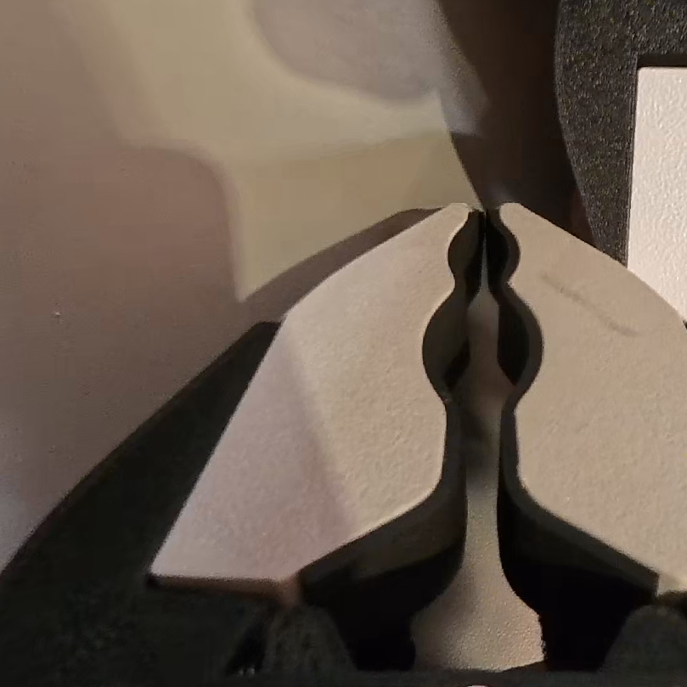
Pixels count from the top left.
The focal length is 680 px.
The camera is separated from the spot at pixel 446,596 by 14 centimeters.
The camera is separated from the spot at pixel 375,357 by 9 centimeters.
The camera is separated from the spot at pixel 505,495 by 7 centimeters.
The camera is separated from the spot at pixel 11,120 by 14 centimeters.
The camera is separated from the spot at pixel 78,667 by 7 centimeters.
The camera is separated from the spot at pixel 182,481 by 8 centimeters.
